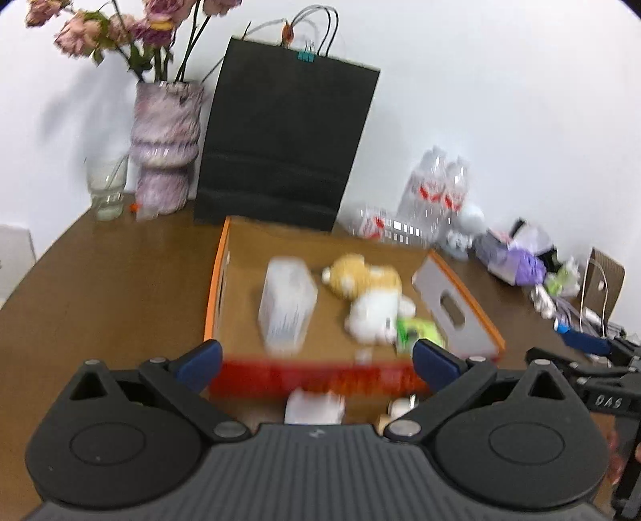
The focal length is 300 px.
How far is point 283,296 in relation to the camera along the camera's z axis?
27.9cm

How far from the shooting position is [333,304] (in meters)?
0.412

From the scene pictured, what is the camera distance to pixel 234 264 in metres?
0.429

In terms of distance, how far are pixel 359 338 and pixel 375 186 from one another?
40.9 cm

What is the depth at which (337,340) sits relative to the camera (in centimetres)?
35.7

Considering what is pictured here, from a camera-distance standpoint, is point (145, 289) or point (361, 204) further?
point (361, 204)

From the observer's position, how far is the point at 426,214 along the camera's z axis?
2.131ft

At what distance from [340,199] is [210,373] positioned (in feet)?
1.486

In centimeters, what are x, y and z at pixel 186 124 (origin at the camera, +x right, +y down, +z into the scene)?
(-22.3, -24.2, 42.8)

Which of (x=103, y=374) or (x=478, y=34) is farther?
(x=478, y=34)

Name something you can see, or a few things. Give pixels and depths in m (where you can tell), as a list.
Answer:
- green packet (420, 330): 0.376 m
- clear plastic box (286, 309)
- yellow plush (360, 274): 0.400 m
- white plush (371, 316): 0.348 m
- open cardboard box (217, 288): 0.279 m

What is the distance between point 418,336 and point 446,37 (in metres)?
0.602

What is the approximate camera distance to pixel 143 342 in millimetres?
277

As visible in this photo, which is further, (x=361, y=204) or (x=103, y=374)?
(x=361, y=204)

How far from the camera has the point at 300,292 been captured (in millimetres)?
290

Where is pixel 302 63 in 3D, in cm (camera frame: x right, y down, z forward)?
(-2.5, -32.9, 39.9)

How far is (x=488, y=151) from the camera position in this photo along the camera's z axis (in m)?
0.614

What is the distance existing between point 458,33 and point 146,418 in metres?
0.752
